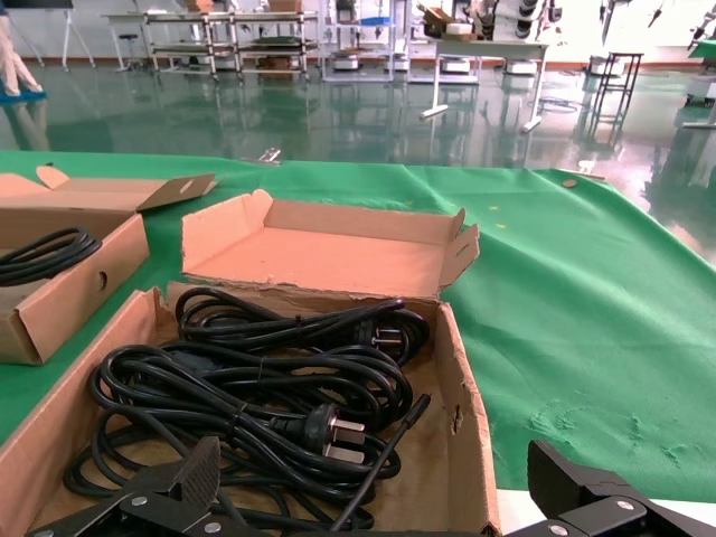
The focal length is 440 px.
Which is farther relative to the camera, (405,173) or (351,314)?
(405,173)

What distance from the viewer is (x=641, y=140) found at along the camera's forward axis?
3061mm

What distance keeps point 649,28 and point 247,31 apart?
13.692ft

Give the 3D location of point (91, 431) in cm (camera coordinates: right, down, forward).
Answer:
(-17.6, 10.5, 28.4)

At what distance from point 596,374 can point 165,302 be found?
0.35 m

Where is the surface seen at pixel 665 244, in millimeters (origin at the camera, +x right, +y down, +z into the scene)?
(348, -30, 496)

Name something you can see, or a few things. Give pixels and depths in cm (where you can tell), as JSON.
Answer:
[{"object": "taller box", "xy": [470, 425], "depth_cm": 24.0}, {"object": "cords", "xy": [247, 392]}]

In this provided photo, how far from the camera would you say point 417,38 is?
4473 millimetres

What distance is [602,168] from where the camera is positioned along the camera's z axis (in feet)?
8.65

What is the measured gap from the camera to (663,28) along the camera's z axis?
4.11 meters

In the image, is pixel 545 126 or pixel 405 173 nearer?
pixel 405 173

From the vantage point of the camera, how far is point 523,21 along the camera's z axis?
9.014 ft

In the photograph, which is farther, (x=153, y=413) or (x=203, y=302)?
(x=203, y=302)

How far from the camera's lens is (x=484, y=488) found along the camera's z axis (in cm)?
19.7

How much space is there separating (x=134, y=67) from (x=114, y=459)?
253.84 inches

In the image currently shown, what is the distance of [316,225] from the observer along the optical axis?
533mm

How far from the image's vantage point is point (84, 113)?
3853 mm

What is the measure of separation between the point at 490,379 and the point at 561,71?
17.364 ft
